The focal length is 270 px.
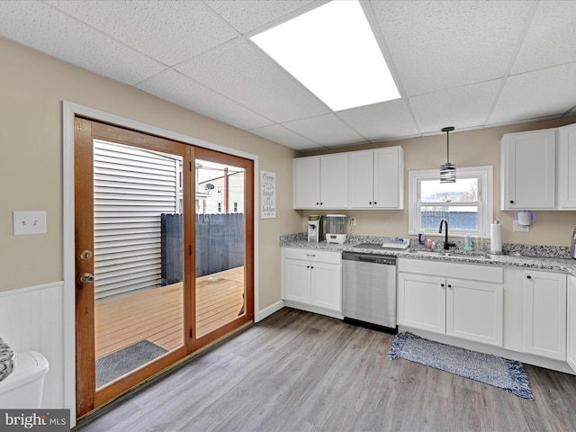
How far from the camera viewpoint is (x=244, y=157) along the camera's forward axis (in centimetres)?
319

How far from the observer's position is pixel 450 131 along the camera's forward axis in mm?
3197

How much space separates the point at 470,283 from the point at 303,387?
1.89 metres

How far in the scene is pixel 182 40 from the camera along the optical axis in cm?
150

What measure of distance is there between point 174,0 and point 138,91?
1.10 metres

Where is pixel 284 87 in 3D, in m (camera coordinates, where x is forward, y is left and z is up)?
(2.08, 0.02, 1.00)

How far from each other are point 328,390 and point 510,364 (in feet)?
5.73

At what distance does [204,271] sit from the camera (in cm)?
276

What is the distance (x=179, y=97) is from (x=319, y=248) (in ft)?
7.67

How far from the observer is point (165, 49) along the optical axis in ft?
5.18

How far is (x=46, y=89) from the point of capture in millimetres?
1650

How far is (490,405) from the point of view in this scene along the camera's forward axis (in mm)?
1945

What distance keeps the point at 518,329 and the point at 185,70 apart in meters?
3.53

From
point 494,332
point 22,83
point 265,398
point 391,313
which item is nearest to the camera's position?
point 22,83

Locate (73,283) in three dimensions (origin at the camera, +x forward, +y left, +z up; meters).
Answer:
(1.76, 1.42, -0.44)

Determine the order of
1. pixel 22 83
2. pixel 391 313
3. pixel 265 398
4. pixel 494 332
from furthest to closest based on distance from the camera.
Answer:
pixel 391 313
pixel 494 332
pixel 265 398
pixel 22 83

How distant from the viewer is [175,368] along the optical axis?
7.80 feet

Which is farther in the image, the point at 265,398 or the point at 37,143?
the point at 265,398

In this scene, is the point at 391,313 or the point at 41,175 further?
the point at 391,313

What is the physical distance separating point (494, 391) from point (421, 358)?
0.57 m

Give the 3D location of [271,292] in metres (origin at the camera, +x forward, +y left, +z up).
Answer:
(3.67, 0.23, -1.04)

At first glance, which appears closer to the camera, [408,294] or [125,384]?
[125,384]

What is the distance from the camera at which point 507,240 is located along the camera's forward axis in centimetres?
297
